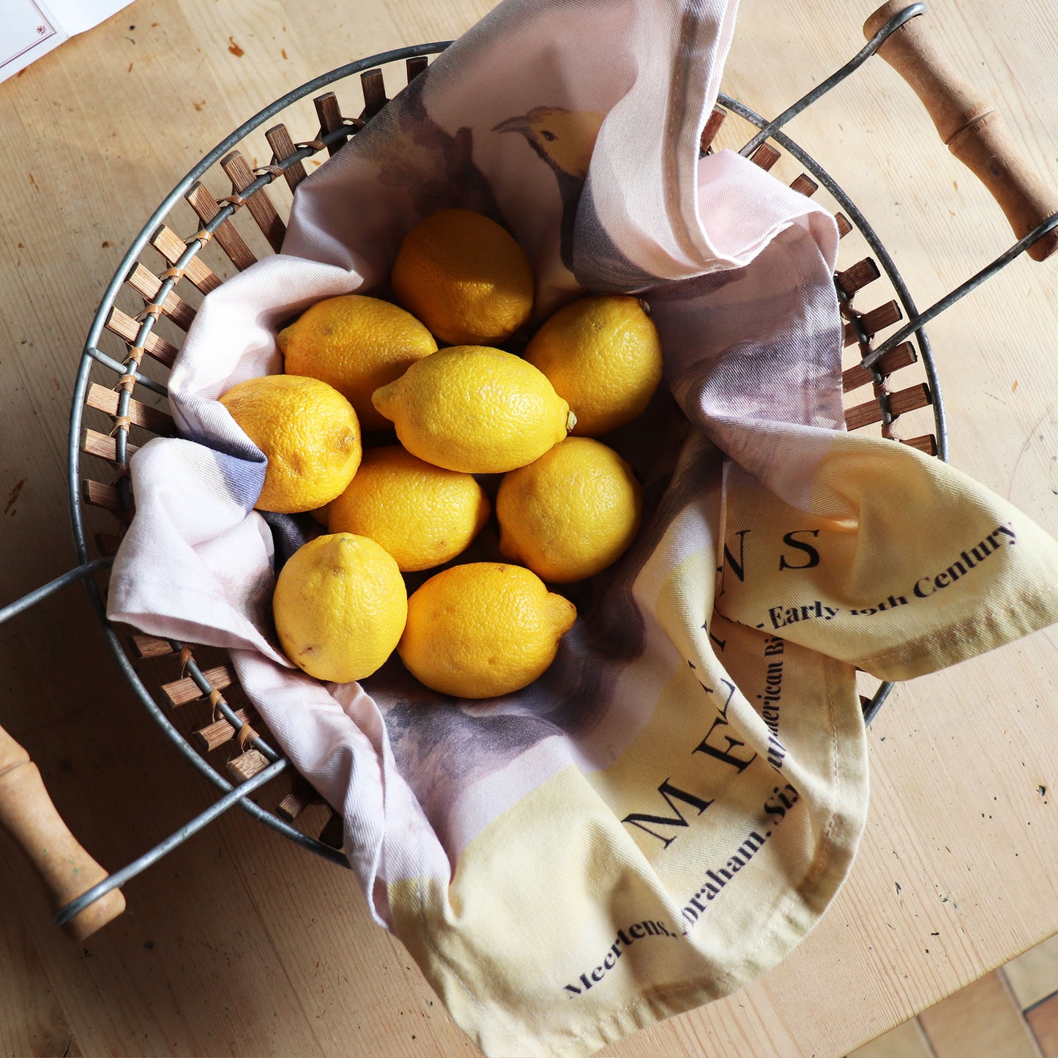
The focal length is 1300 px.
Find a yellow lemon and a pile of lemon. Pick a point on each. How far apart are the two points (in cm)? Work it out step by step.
Yellow lemon: at (475, 411), depth ~ 52.4 cm
Pile of lemon: at (446, 459), depth ~ 54.0 cm
Offset across the image ~ 2.3 cm
Depth offset = 54.0 - 52.4 = 1.6 cm
Total distance = sqrt(offset across the image**2 + depth offset**2) = sqrt(2.3**2 + 1.6**2) = 2.8 cm
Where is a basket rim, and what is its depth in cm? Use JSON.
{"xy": [150, 232], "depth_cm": 53.5}
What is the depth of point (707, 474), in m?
0.568
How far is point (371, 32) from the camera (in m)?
0.665
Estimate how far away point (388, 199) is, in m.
0.579
